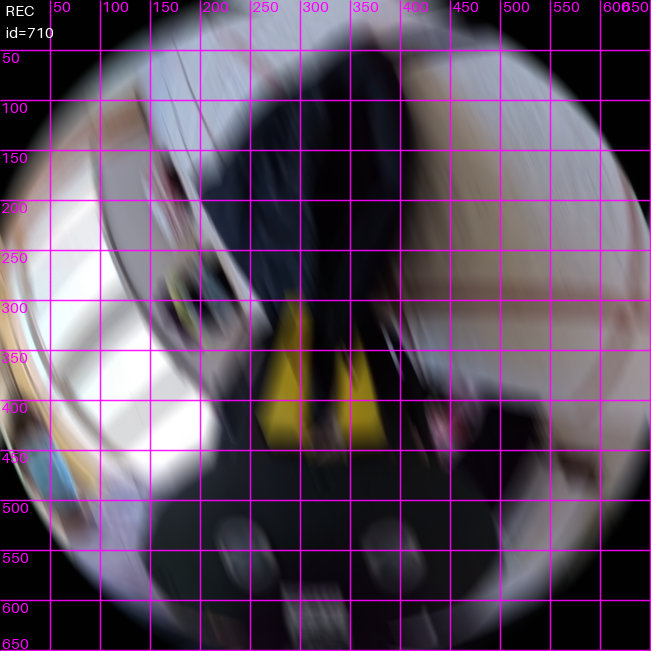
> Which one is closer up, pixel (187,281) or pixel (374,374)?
Should be pixel (374,374).
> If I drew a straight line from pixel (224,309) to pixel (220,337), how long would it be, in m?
Roughly 0.546 metres.
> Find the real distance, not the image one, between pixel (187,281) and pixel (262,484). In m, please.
Around 0.828 metres, point to point.
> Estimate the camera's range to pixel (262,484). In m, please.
Approximately 0.041 metres.
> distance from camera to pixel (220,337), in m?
That's 1.125 metres.
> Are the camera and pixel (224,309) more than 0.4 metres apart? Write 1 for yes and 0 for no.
1
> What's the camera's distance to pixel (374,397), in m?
Roughly 0.070 metres.
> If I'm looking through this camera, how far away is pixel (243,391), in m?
About 0.071 metres.
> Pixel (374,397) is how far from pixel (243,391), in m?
About 0.053 metres.
